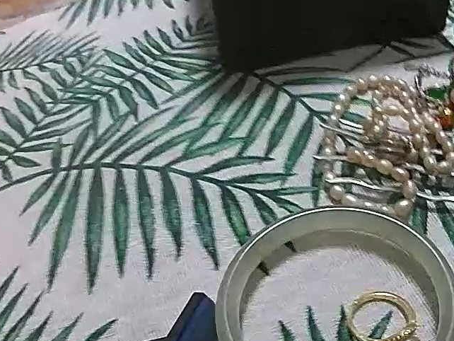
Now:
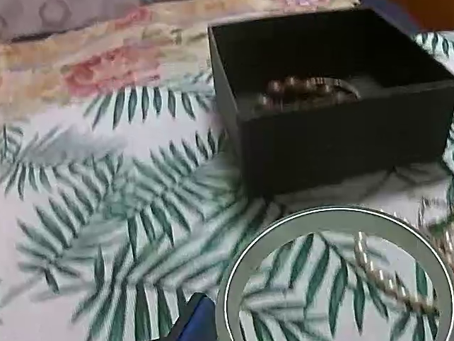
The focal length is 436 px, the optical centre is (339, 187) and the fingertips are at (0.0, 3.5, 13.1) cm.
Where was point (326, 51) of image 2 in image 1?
out of view
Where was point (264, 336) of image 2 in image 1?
[233, 210]
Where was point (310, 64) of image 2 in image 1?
out of view
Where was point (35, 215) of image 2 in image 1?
out of view
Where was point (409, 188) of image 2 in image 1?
[406, 60]
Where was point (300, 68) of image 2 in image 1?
out of view
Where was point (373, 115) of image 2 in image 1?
out of view
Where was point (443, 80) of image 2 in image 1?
out of view
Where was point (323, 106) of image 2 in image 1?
out of view
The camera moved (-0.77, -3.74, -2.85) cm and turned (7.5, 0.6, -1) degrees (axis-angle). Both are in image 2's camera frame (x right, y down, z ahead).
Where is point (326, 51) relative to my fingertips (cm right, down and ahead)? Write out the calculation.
Same point in image 1: out of view, so can't triangulate
Depth by eye ≈ 32.8 cm
Right of the camera ≈ -1.1 cm
Down from the camera ≈ -10.6 cm
Offset = (right, down, depth) - fingertips = (-1.1, -10.6, 32.8) - (0.0, 3.5, 13.1) = (-1.1, -14.1, 19.7) cm
Is that point where the fingertips would close? no
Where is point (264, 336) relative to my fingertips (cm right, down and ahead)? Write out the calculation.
Same point in image 1: (233, 210)
Lens distortion: too large to triangulate
Depth by eye ≈ 18.1 cm
Right of the camera ≈ -3.3 cm
Down from the camera ≈ 6.5 cm
Offset = (right, down, depth) - fingertips = (-3.3, 6.5, 18.1) - (0.0, 3.5, 13.1) = (-3.3, 3.0, 5.0) cm
Is that point where the fingertips would close? no
